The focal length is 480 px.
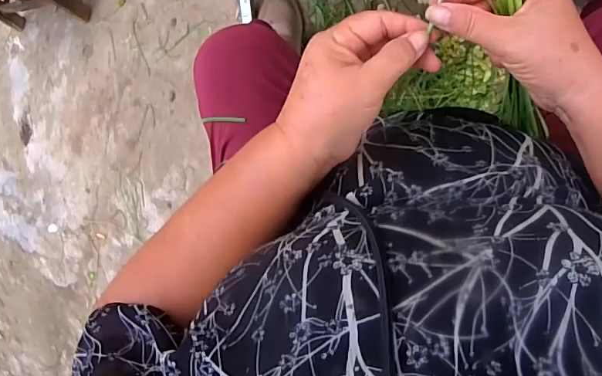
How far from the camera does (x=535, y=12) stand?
0.247m

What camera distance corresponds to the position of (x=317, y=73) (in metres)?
0.296

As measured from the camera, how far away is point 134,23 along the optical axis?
117.4cm

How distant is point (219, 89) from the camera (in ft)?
1.793

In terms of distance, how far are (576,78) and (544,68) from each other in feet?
0.071

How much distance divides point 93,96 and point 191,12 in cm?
39.0

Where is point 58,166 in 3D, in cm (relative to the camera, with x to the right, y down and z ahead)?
(-72.8, -3.5, 128.8)

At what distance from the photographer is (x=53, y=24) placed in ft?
4.035

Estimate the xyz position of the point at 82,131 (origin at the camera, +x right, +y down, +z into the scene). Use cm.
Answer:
(-62.2, -13.4, 124.0)

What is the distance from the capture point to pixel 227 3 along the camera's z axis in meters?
1.048

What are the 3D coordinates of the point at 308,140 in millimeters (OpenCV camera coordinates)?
(5, -31, 304)

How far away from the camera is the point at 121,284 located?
1.100 ft

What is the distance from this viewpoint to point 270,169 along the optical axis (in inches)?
12.14

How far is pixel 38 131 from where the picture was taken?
1.292 meters
